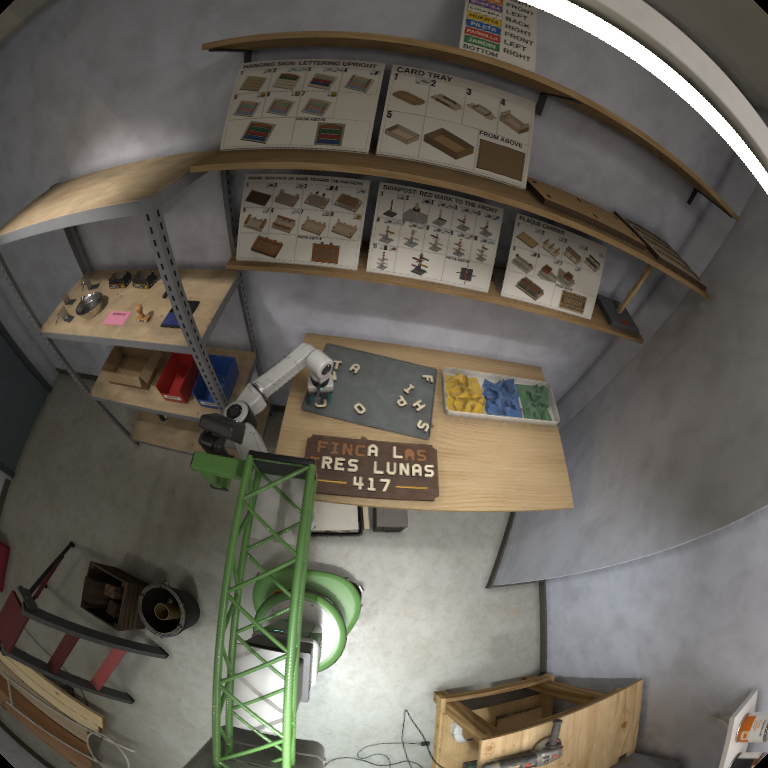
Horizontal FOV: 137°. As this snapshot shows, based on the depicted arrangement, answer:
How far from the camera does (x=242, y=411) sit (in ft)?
2.995

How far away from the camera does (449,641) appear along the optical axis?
1.413 metres

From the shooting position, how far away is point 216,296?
43.12 inches

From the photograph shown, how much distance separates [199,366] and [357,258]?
67.2cm

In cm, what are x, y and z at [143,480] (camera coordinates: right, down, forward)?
(-160.8, 64.5, 166.1)

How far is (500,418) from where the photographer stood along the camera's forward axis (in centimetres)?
137.1

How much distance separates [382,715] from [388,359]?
1989 millimetres

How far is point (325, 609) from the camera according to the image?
1.082 metres

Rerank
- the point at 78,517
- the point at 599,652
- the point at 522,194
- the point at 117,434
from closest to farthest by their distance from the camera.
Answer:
the point at 522,194
the point at 599,652
the point at 78,517
the point at 117,434

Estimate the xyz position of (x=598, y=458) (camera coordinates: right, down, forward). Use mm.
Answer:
(1007, 350, 1249)

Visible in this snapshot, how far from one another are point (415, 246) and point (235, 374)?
105.6 cm

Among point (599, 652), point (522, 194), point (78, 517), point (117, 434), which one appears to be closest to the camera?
point (522, 194)

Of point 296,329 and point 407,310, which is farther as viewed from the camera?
point 296,329

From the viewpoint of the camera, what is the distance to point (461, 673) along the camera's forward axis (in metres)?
1.288

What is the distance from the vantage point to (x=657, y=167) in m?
0.681

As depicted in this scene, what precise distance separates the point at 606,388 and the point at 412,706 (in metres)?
2.082

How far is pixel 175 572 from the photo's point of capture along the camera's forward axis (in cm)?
138.9

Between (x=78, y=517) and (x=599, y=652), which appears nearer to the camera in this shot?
(x=599, y=652)

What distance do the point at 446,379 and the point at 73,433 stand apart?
280.4 centimetres

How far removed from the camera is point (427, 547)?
1755 mm

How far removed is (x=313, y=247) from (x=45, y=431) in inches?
112.04

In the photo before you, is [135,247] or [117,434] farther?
[117,434]

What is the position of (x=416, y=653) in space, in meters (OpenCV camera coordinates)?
(0.183, 1.518, 1.357)
